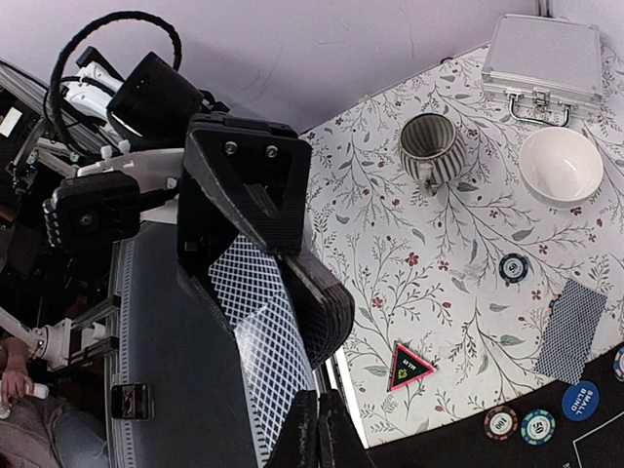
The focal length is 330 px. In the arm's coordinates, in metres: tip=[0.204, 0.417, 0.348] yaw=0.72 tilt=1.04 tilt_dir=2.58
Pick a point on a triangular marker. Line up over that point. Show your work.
Triangular marker: pixel (410, 368)
Where the gripper would land: (441, 397)
Gap right in the picture ≈ -0.034 m
Gap up in the picture ≈ 0.043 m
Picture right, in the arm's axes = (cos(yaw), sin(yaw)) = (cos(0.72), sin(0.72)) = (0.752, 0.659)
Picture up, in the arm's axes = (-sin(yaw), cos(yaw)) = (-0.659, 0.752)
Move = gap right · picture right + gap up · picture up = -0.034 · (0.752, 0.659) + 0.043 · (-0.659, 0.752) = (-0.054, 0.010) m
New position = tip + move = (0.204, 0.417) + (-0.054, 0.010) = (0.150, 0.427) m
Length of the move = √((-0.054)² + 0.010²) = 0.055 m
Lined up to begin with (within 0.02 m)? 0.055 ≥ 0.02, so no
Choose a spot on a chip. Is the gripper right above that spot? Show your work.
Chip: pixel (501, 418)
Where the gripper would land: (441, 397)
Gap right in the picture ≈ 0.071 m
Gap up in the picture ≈ -0.038 m
Picture right, in the arm's axes = (cos(yaw), sin(yaw)) = (cos(0.72), sin(0.72)) = (0.752, 0.659)
Picture up, in the arm's axes = (-sin(yaw), cos(yaw)) = (-0.659, 0.752)
Move = gap right · picture right + gap up · picture up = 0.071 · (0.752, 0.659) + (-0.038) · (-0.659, 0.752) = (0.078, 0.018) m
New position = tip + move = (0.204, 0.417) + (0.078, 0.018) = (0.282, 0.435) m
Length of the move = √(0.078² + 0.018²) = 0.080 m
Lined up (within 0.02 m)? 0.080 ≥ 0.02, so no
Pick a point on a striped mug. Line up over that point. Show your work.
Striped mug: pixel (432, 143)
Where the gripper would land: (441, 397)
Gap right in the picture ≈ 0.058 m (measured in the arm's xy plane; from this camera angle, the point appears left of the landing spot)
Gap up in the picture ≈ 0.343 m
Picture right, in the arm's axes = (cos(yaw), sin(yaw)) = (cos(0.72), sin(0.72)) = (0.752, 0.659)
Picture up, in the arm's axes = (-sin(yaw), cos(yaw)) = (-0.659, 0.752)
Move = gap right · picture right + gap up · picture up = 0.058 · (0.752, 0.659) + 0.343 · (-0.659, 0.752) = (-0.182, 0.296) m
New position = tip + move = (0.204, 0.417) + (-0.182, 0.296) = (0.022, 0.713) m
Length of the move = √((-0.182)² + 0.296²) = 0.347 m
Lined up to begin with (within 0.02 m)? 0.347 ≥ 0.02, so no
